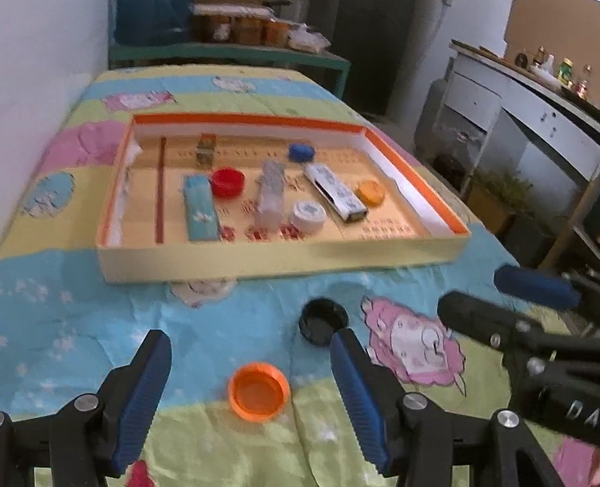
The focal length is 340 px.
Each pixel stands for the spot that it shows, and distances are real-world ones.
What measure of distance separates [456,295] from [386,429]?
0.297 feet

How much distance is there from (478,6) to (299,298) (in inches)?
90.31

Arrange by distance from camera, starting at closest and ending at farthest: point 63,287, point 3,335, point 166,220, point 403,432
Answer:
1. point 403,432
2. point 3,335
3. point 63,287
4. point 166,220

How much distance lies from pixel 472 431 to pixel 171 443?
13.2 cm

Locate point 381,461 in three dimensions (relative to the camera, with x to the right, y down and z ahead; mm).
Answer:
(21, 51, 66)

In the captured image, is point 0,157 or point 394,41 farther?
point 394,41

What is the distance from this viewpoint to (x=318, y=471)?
0.140m

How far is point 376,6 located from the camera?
1.731m

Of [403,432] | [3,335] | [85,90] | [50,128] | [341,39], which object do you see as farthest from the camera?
[341,39]

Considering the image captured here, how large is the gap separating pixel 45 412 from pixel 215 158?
283 millimetres

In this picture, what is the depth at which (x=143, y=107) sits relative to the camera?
43.0 cm

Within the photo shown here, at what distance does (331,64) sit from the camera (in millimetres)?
1051

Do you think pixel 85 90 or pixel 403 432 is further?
pixel 85 90

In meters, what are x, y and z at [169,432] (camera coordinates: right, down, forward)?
(-0.061, 0.093, 0.136)

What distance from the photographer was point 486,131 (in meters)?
1.238

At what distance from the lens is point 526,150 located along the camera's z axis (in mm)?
1324

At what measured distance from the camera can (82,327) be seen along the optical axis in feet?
0.530

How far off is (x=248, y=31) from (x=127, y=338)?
3.625 ft

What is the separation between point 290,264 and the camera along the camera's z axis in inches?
8.92

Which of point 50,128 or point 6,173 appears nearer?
point 6,173

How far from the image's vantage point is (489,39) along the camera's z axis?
59.89 inches

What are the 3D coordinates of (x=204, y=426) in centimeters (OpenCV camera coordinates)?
(-4.5, 9.1, 14.3)

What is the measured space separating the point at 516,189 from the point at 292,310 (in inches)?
56.68
